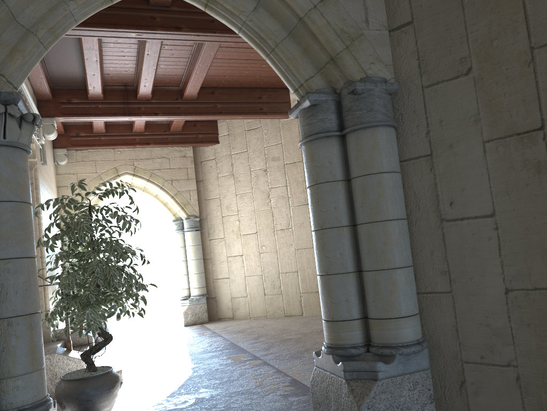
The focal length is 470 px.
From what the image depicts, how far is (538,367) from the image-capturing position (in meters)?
2.05

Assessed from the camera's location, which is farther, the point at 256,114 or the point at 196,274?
the point at 196,274

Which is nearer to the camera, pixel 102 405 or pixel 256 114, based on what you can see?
pixel 102 405

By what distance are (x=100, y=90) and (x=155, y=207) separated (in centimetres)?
404

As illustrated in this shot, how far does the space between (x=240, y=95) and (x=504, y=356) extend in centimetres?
527

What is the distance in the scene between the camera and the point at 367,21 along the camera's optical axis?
2.37 m

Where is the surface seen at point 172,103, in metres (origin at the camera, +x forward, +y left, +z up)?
(6.26, 1.34, 1.64)

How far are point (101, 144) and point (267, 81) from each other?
9.30 feet

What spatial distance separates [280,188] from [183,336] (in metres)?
2.68

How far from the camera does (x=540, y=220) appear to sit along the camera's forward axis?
6.64ft

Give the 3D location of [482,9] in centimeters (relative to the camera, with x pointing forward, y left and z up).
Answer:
(216, -95, 99)

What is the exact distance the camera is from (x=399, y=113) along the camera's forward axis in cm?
245

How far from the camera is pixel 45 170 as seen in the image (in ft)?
19.6

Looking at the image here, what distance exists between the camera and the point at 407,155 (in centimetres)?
243

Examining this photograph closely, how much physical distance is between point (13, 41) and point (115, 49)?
10.9ft

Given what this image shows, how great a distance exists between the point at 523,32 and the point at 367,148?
812 mm

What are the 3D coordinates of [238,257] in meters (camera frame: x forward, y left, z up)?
(7.78, 0.58, -0.49)

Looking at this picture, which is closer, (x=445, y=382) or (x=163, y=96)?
(x=445, y=382)

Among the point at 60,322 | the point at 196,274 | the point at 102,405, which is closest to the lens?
the point at 102,405

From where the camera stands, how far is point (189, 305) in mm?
7651

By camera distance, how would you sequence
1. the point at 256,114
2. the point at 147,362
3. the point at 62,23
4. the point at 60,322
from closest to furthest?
the point at 62,23, the point at 147,362, the point at 60,322, the point at 256,114

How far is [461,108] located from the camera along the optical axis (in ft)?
7.33

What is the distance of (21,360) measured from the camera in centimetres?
188
